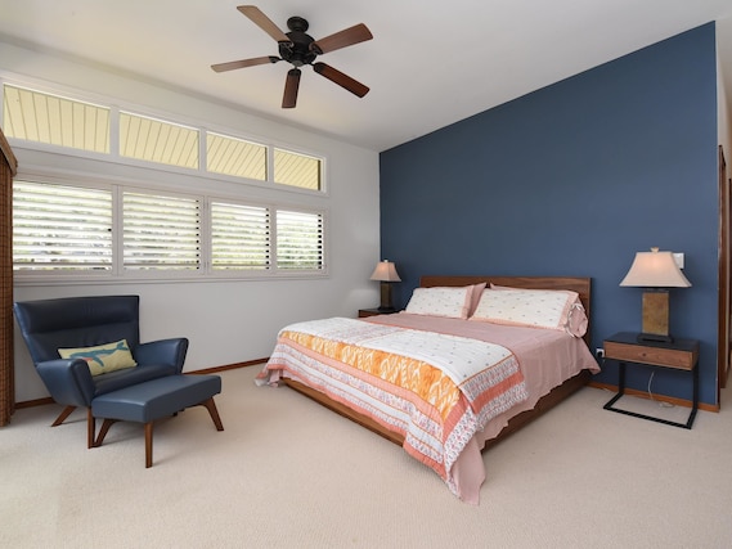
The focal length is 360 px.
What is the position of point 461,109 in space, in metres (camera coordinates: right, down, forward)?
(1.12, -1.96, 4.33)

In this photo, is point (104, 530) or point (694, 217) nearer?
point (104, 530)

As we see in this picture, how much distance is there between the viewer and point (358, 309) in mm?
5485

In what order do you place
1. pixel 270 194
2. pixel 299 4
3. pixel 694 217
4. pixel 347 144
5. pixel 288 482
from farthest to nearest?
1. pixel 347 144
2. pixel 270 194
3. pixel 694 217
4. pixel 299 4
5. pixel 288 482

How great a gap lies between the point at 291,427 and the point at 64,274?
8.10 feet

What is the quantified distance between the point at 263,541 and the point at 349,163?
15.6 feet

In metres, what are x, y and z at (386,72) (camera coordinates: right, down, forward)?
(0.19, -1.94, 3.46)

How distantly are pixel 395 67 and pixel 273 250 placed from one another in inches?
96.9

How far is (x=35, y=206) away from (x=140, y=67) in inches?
61.6

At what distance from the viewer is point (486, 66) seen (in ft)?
11.2

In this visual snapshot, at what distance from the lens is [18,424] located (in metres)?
2.59

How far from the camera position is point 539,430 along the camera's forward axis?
262 cm

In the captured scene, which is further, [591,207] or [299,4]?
[591,207]

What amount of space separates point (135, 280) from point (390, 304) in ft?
10.6

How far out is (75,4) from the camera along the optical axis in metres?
2.45

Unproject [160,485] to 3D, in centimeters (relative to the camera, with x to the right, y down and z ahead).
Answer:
(-112, 114, 190)

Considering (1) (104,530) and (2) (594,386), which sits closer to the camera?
(1) (104,530)

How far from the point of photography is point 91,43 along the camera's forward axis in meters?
2.86

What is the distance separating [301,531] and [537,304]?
9.25 feet

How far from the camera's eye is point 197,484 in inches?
75.6

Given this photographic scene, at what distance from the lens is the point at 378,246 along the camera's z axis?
5777 mm

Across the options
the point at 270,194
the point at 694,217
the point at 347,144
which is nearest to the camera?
the point at 694,217

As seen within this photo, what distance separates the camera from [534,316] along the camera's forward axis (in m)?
3.41
